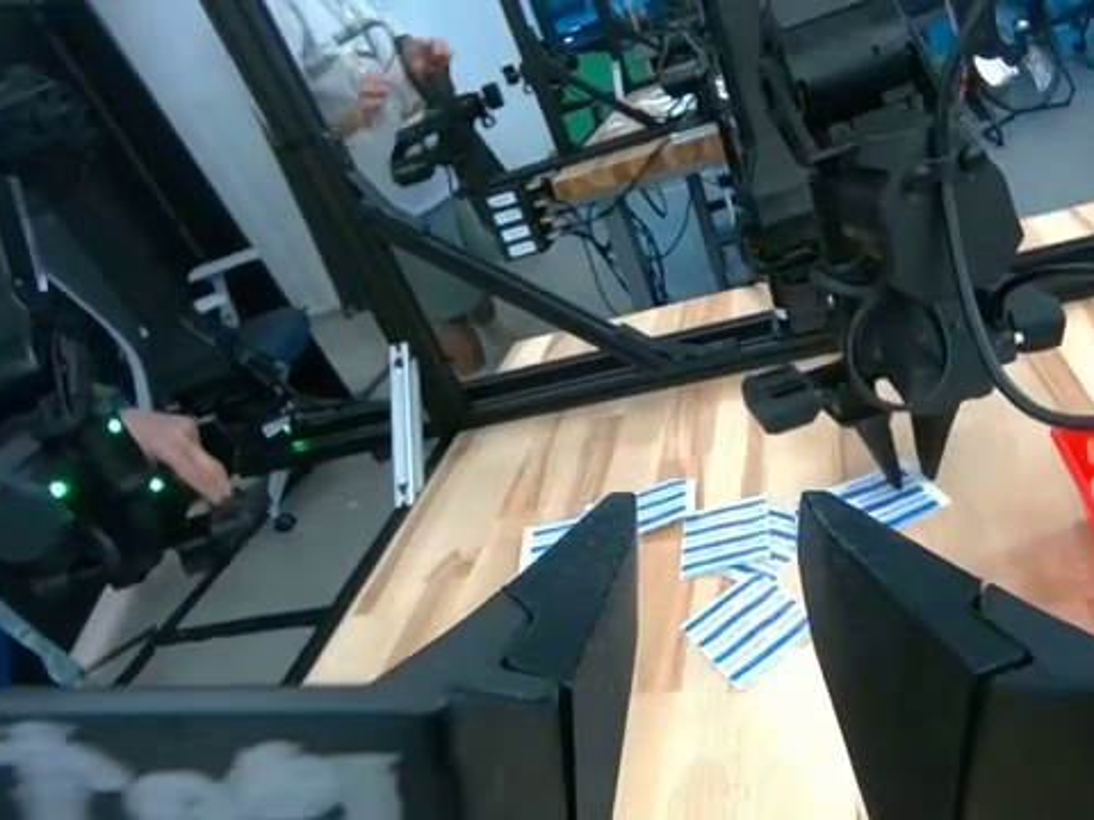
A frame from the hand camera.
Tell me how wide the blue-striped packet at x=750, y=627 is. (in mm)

58 mm

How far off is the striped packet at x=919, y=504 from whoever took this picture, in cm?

46.1 cm

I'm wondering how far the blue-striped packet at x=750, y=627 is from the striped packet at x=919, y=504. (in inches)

5.2 in

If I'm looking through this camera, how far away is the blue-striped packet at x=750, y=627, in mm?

421 mm

